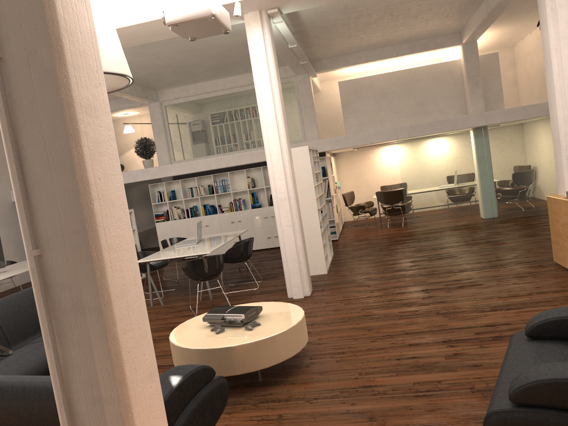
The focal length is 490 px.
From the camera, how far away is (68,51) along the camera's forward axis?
2.34 metres

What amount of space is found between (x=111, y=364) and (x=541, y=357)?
3061mm

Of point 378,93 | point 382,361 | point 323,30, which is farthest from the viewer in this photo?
point 378,93

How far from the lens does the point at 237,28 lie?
10184 mm

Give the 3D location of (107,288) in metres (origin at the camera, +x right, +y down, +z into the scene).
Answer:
(-0.86, 0.37, 2.40)

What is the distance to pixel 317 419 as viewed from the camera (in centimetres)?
446

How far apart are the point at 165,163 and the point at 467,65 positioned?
31.0ft

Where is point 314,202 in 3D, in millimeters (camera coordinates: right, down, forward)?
(640, -213, 10220)

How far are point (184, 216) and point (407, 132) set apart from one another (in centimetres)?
706

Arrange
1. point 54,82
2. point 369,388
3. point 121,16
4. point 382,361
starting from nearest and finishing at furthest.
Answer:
point 54,82
point 369,388
point 382,361
point 121,16

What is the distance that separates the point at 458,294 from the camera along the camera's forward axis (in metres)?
7.52

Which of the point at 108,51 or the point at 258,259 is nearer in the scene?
the point at 108,51

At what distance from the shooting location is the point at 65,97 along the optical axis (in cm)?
231

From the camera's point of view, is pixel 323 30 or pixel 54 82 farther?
pixel 323 30

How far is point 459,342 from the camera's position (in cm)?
569

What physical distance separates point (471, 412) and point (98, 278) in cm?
337

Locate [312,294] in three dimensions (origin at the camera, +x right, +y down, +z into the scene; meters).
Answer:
(0.51, 1.47, 8.83)

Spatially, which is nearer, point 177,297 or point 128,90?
point 177,297

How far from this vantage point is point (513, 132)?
526 inches

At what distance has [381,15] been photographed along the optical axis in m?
10.9

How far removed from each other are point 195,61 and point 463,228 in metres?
8.26

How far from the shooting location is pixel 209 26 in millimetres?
5538

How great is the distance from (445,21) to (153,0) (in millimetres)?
7688
